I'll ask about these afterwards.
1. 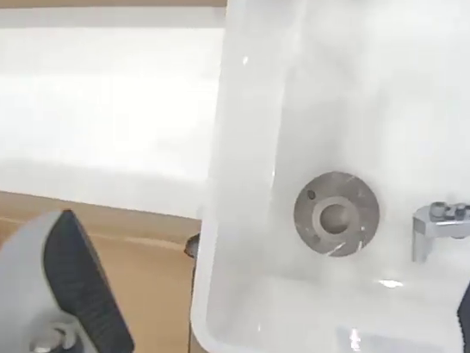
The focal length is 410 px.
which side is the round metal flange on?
right
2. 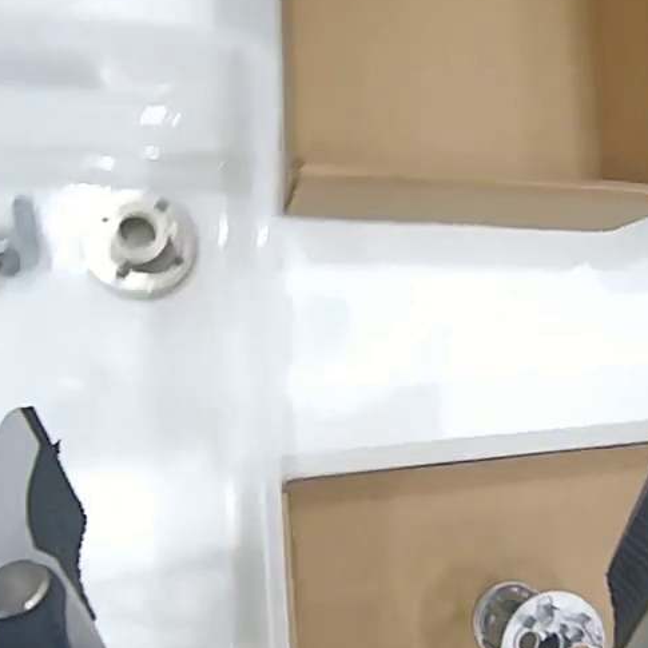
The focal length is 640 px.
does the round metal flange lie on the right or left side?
left
